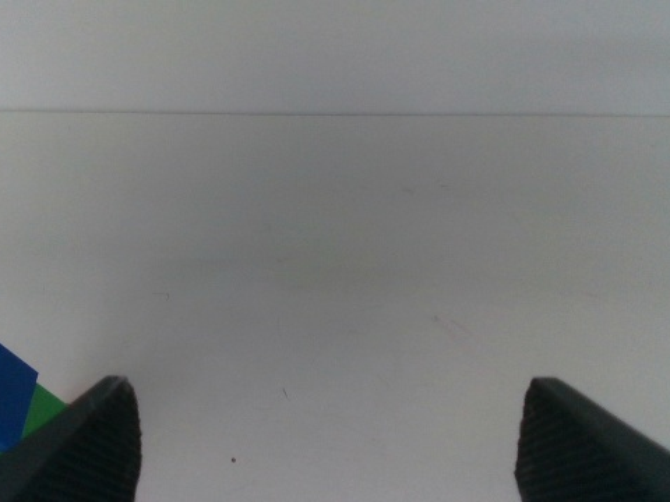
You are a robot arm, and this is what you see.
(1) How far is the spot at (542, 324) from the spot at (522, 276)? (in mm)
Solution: 43mm
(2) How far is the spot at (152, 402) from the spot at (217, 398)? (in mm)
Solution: 51mm
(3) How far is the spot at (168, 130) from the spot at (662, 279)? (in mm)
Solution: 469mm
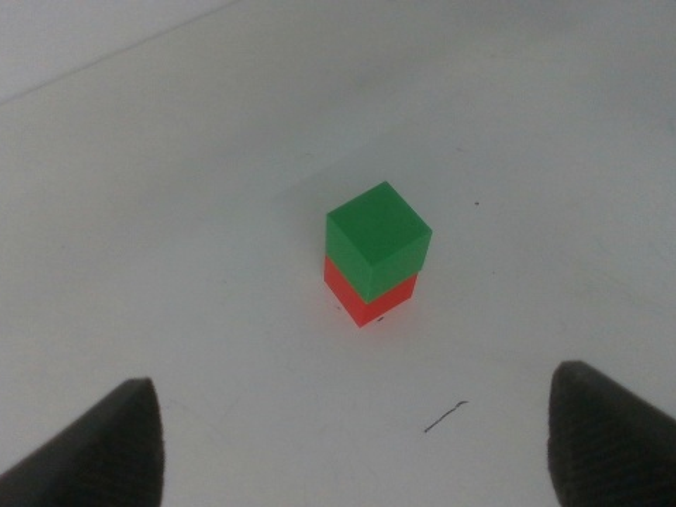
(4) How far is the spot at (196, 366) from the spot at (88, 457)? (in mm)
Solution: 385mm
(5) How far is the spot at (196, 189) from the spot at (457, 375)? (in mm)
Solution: 268mm
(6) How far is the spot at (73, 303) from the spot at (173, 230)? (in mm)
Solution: 95mm
